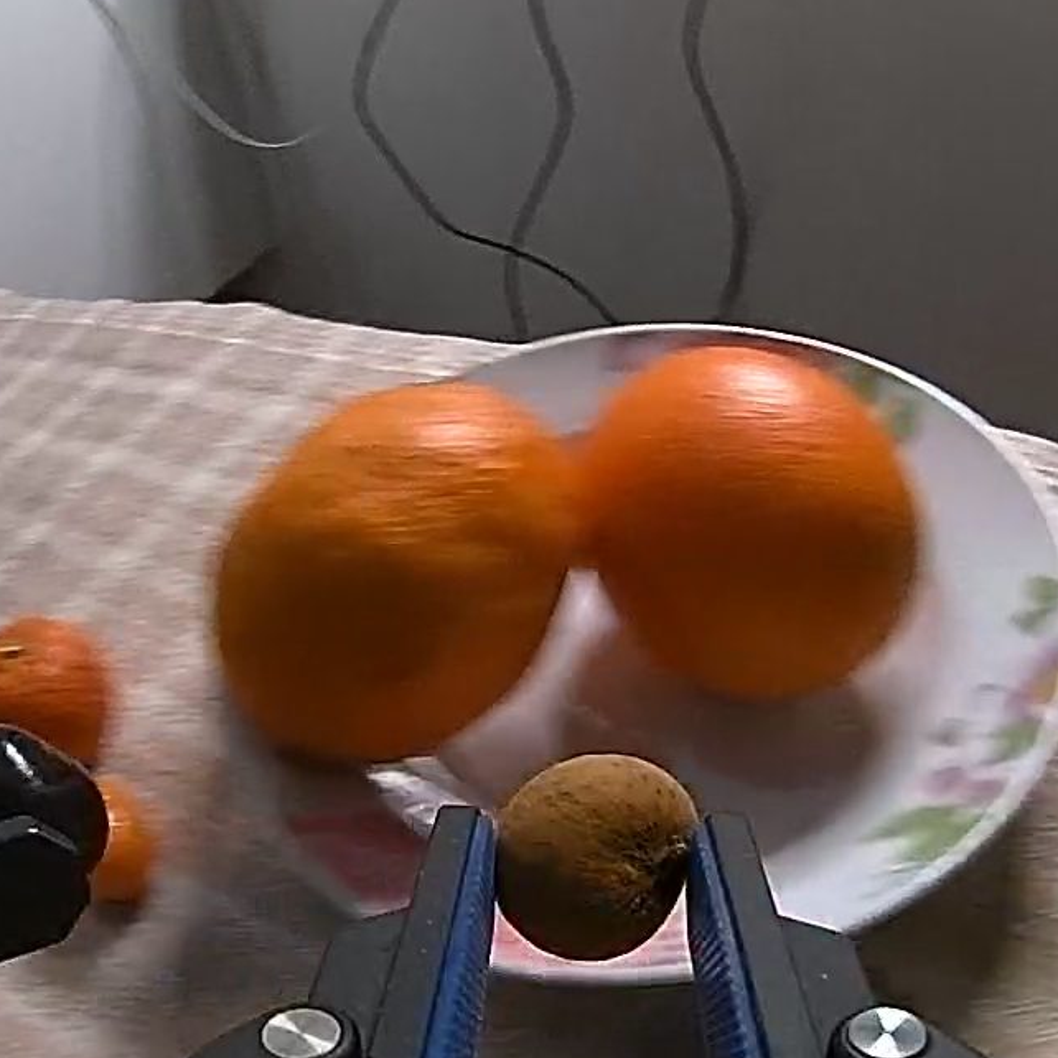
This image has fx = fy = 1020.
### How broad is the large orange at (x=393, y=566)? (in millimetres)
71

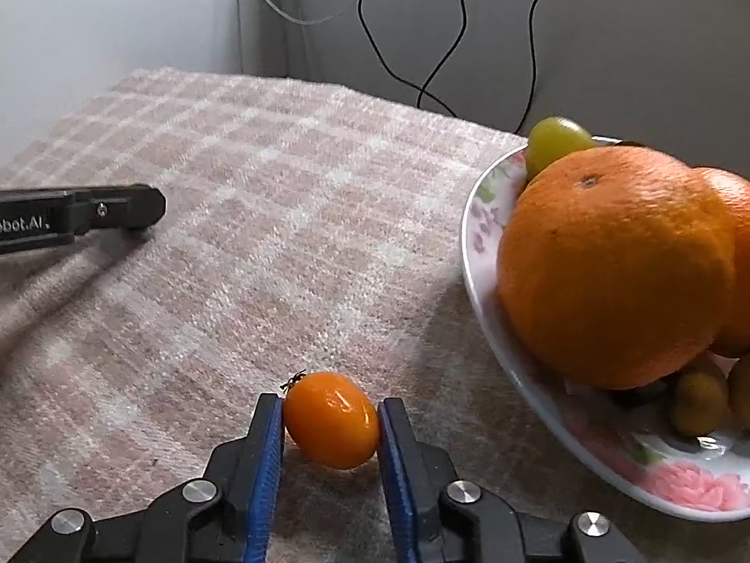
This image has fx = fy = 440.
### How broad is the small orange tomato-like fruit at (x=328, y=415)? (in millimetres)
22

